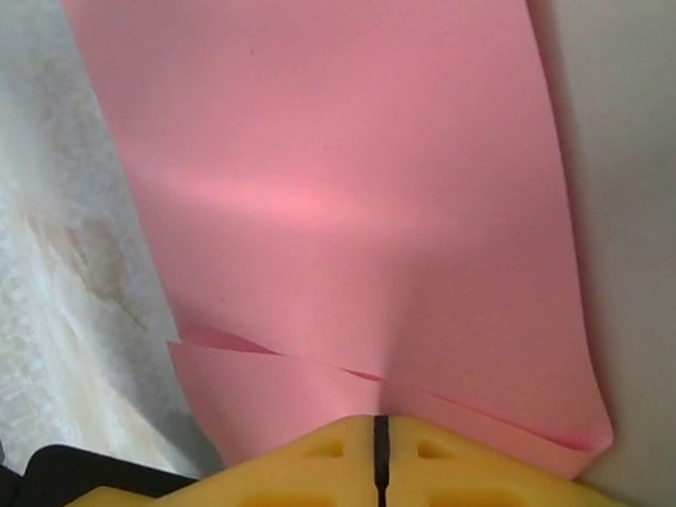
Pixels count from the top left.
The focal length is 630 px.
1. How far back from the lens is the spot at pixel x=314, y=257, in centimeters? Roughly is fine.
9
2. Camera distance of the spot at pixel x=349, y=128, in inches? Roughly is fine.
3
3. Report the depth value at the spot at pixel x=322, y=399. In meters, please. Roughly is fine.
0.11
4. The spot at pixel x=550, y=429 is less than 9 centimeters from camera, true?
Yes.
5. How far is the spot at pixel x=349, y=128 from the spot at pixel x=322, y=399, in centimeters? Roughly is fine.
5
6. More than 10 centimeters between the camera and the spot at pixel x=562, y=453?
No.
